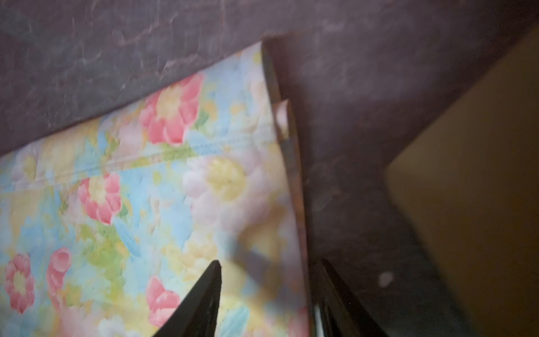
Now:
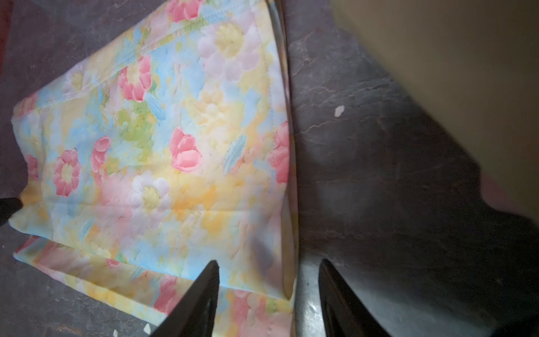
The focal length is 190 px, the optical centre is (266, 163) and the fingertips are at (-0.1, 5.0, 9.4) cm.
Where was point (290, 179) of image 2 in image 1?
out of view
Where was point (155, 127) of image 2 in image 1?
[128, 262]
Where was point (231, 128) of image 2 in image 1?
[227, 291]
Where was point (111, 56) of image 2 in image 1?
[70, 156]
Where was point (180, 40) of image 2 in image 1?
[159, 169]
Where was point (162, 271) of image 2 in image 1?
out of view
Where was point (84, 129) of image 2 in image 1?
[39, 232]
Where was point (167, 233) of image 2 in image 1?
out of view
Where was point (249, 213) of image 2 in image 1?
out of view
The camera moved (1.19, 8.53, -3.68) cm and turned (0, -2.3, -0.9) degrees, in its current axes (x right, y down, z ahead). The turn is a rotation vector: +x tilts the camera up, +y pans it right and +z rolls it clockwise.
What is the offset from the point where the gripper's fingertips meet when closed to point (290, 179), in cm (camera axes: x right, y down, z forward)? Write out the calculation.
Match in image 1: out of view, so can't triangulate
Depth ≈ 12.4 cm
Right of the camera = (x - centre x) · depth / focal length = (290 - 266) · 12.4 / 190 = 1.6 cm
Down from the camera = (y - centre y) · depth / focal length = (179 - 163) · 12.4 / 190 = 1.0 cm
From the fingertips = (right, down, depth) - fingertips = (1.6, 1.0, 12.4) - (-0.1, 5.0, 9.4) = (1.7, -4.0, 3.0) cm
Between the fingers? no
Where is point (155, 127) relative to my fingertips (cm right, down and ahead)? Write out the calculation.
Match in image 1: (128, 262)
Lens distortion: small
With the camera's turn undone = (128, 262) rotated by (0, 2.3, 0.9) degrees = (138, 257)
Shift in y = 257 - 127 = 130 px
Pixels from centre = 257 - 163 = 94 px
Depth = (focal length · move down - pixels from centre · move ahead) / shift = (190 · 8.53 - 94 · (-3.68)) / 130 = (1620.7 - (-345.92)) / 130 = 1966.62 / 130 = 15.1 cm
Right of the camera ≈ -8.7 cm
Down from the camera ≈ -2.7 cm
From the fingertips = (right, down, depth) - fingertips = (-8.7, -2.7, 15.1) - (-0.1, 5.0, 9.4) = (-8.6, -7.7, 5.7) cm
Between the fingers? no
